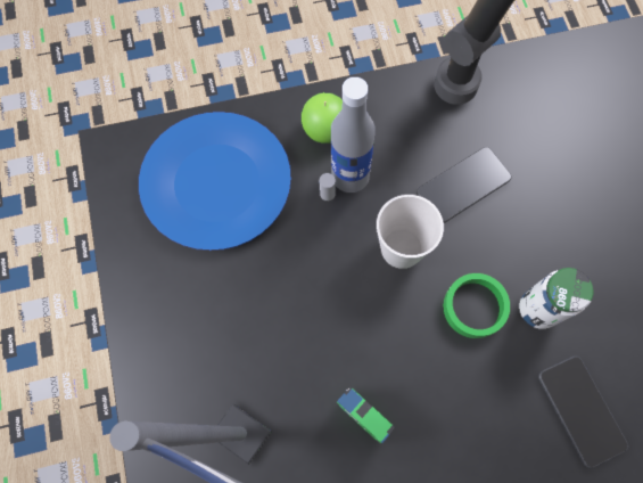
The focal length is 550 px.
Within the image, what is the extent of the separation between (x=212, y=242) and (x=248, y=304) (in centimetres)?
10.9

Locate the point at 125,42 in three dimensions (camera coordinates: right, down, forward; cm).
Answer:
(-66.8, -67.8, 196.9)

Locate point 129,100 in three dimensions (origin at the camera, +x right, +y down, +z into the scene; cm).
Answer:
(-63.5, -46.4, 189.2)

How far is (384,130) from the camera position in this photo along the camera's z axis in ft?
2.971

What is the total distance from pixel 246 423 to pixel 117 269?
303 mm

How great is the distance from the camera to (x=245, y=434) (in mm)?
727

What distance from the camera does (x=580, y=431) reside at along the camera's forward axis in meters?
0.731

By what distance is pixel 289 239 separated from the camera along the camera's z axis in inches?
33.34

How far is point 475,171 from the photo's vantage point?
86.8 centimetres

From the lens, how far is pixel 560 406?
74.4cm

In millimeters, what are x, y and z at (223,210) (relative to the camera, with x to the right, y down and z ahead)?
(-151, -48, 862)

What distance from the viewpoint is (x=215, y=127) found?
900mm

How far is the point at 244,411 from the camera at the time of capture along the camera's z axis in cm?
75.1

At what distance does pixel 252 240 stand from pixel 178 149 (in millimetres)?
192

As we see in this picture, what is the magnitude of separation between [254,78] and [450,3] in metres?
0.755

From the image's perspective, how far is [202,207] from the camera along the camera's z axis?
86.4cm
